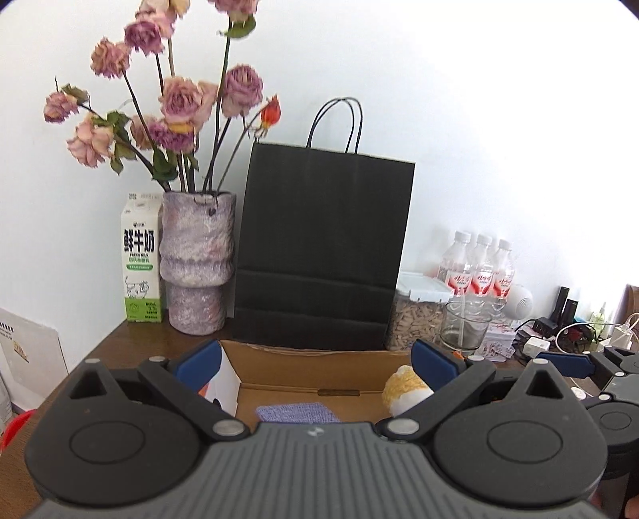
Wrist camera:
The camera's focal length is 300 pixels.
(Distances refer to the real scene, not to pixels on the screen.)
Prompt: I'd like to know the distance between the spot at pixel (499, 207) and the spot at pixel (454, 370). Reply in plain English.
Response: They're about 0.611 meters apart.

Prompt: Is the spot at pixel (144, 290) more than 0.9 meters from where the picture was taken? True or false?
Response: False.

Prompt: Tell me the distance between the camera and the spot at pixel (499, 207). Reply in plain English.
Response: Around 0.565 meters.

